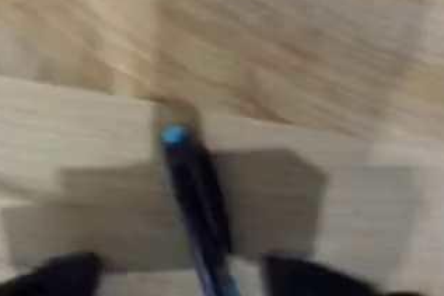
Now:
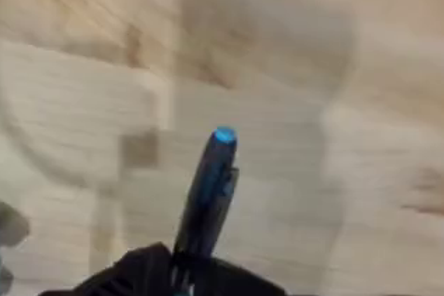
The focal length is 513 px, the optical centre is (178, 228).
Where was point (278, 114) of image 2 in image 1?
[351, 154]
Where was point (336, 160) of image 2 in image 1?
[431, 211]
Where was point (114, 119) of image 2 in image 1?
[116, 168]
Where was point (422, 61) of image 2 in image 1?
out of view
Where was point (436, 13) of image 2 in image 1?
out of view
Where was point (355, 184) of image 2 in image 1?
out of view
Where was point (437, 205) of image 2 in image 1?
out of view
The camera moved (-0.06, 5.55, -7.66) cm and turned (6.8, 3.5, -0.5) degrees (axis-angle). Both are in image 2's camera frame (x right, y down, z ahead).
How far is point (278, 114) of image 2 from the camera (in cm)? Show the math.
Same point in image 1: (351, 154)
Lens distortion: small
Corrected for the turn = (351, 154) rotated by (-6.8, -3.5, 0.5) degrees = (316, 218)
Shift in y = 218 - 114 = 104 px
Pixels from centre = 218 - 228 = -10 px
Depth = (focal length * move down - pixels from centre * move ahead) / shift = (513 * 5.55 - (-10) * (-7.66)) / 104 = (2847.15 - 76.6) / 104 = 2770.55 / 104 = 26.6 cm
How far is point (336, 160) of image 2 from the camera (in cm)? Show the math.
Same point in image 1: (431, 211)
Lens distortion: small
Corrected for the turn = (431, 211) rotated by (-6.8, -3.5, 0.5) degrees = (394, 274)
Shift in y = 274 - 160 = 114 px
Pixels from centre = 274 - 228 = 46 px
Depth = (focal length * move down - pixels from centre * move ahead) / shift = (513 * 5.55 - 46 * (-7.66)) / 114 = (2847.15 - (-352.36)) / 114 = 3199.51 / 114 = 28.1 cm
